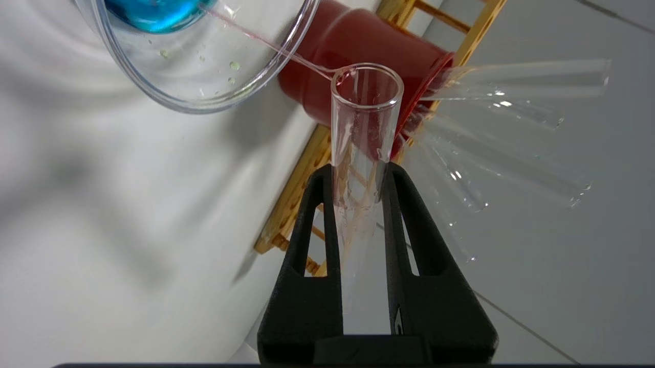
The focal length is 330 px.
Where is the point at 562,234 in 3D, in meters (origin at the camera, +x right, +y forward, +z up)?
(0.326, 0.463, -0.065)

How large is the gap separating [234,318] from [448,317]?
19.74 inches

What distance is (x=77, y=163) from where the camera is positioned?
0.131m

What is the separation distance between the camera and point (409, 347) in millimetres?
70

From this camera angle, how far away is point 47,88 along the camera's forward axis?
0.349 ft

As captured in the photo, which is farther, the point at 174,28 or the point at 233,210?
the point at 233,210

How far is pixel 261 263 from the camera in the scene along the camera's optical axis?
465 millimetres

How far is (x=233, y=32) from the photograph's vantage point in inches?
6.36

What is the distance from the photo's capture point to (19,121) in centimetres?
10.5

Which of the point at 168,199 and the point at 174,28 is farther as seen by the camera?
the point at 168,199

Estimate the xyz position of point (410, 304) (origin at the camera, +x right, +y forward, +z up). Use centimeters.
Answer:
(2.0, 8.4, -3.0)

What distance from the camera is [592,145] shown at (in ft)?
1.420

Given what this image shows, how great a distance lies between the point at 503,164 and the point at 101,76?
486 mm

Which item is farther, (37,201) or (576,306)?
(576,306)

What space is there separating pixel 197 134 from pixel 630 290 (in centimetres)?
57.2

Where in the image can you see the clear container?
(204, 77)

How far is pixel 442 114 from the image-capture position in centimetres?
49.2

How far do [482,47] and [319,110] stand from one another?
36.3 centimetres
